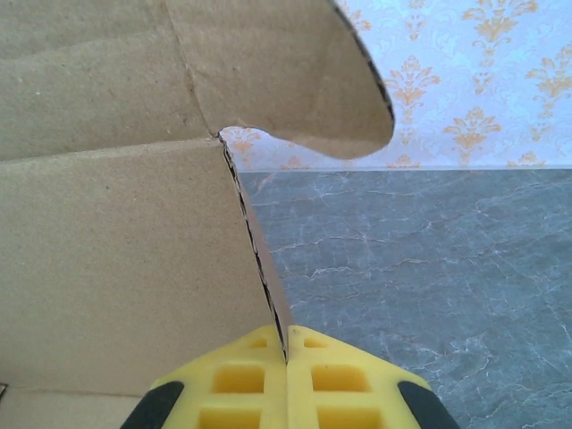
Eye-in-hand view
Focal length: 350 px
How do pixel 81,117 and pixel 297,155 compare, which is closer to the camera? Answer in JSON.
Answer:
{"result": "pixel 81,117"}
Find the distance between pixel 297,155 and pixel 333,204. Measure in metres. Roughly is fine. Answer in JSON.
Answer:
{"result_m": 0.10}
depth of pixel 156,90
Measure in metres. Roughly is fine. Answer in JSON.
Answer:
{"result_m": 0.07}
